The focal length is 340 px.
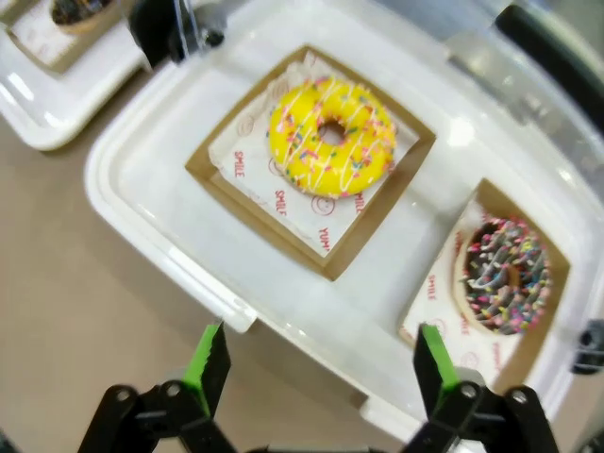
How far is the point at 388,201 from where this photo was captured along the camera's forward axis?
0.24 meters

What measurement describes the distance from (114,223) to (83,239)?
0.05 meters

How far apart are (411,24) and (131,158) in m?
0.29

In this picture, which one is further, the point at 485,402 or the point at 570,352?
the point at 570,352

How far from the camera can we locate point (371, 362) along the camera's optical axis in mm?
245

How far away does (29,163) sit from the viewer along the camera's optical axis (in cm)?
24.1

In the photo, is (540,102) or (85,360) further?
(540,102)

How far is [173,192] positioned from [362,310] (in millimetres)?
169

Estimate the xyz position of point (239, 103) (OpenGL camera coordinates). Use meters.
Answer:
(-0.050, 0.096, -0.237)

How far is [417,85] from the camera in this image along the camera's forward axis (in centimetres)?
28.8

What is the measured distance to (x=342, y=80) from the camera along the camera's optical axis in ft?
0.82

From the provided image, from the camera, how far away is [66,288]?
0.756ft

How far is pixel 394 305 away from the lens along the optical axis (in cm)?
25.3

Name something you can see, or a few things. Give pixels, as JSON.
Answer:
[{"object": "yellow sprinkled donut", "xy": [330, 137]}]

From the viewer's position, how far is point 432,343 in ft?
0.37

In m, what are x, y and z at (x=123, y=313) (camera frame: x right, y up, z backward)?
(-0.142, -0.062, -0.234)

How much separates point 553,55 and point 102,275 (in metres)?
0.30

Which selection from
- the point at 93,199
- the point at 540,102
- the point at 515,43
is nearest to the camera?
the point at 515,43
